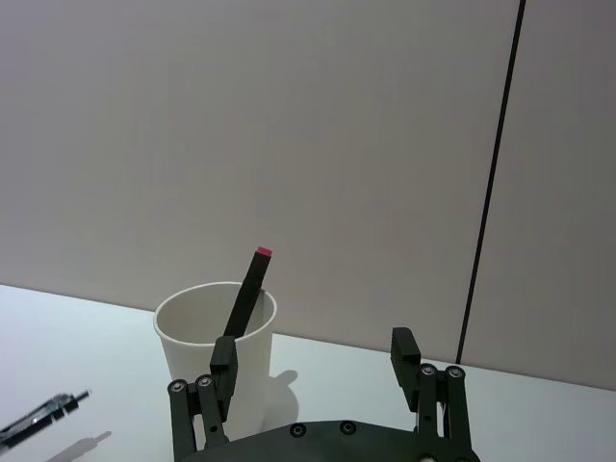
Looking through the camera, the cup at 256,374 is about 10.6 inches away.
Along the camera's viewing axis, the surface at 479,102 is 11.8 inches out.
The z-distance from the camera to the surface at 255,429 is 11.7 inches.
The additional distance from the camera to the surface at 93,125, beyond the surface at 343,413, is 3.1 inches.
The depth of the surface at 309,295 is 16.3 inches.
